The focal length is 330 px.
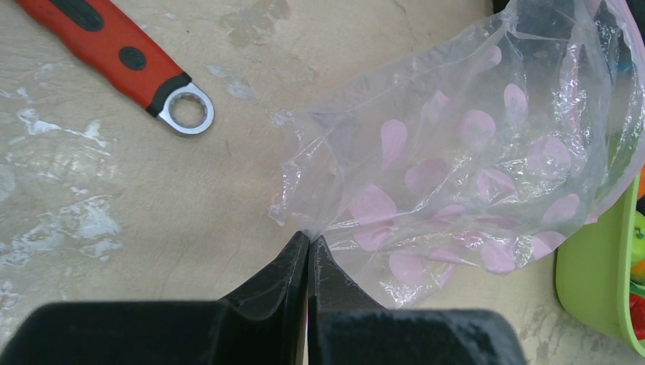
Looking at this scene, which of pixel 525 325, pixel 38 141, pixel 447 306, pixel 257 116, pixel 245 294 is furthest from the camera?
pixel 525 325

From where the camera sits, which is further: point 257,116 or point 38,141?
point 257,116

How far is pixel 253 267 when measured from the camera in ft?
0.752

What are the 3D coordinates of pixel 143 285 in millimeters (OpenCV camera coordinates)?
(-111, 62, 197)

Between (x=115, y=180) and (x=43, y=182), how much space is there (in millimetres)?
33

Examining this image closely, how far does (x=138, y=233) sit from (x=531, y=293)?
411mm

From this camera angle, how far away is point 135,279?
7.70 inches

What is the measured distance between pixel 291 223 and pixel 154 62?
136 mm

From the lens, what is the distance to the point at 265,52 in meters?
0.239

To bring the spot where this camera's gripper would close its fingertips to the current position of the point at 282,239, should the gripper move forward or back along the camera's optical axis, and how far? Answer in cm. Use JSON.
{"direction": "forward", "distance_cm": 9.2}

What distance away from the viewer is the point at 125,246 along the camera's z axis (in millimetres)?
194

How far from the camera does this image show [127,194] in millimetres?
195

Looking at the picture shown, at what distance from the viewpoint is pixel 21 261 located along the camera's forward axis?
171 mm

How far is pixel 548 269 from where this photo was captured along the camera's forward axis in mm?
399

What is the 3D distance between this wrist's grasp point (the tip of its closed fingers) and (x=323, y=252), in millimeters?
35

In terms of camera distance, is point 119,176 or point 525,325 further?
point 525,325

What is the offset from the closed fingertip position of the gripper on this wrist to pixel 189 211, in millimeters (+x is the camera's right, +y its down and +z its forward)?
(-81, -6, 63)

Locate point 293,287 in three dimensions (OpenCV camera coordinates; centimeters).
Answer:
(-0.9, 2.7, 8.5)

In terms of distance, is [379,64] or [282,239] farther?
[379,64]

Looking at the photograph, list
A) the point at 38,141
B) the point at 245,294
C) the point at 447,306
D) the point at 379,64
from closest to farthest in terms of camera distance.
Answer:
the point at 245,294 → the point at 38,141 → the point at 379,64 → the point at 447,306

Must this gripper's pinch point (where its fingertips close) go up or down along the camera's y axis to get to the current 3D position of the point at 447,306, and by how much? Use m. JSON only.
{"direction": "down", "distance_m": 0.095}

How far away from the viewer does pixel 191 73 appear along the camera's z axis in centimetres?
21.4

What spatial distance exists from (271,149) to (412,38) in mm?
178

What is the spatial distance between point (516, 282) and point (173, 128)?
38.0 centimetres

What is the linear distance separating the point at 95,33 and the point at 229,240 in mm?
142

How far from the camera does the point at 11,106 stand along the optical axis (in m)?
0.171

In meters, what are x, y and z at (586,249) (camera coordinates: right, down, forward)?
(0.294, 0.074, 0.368)
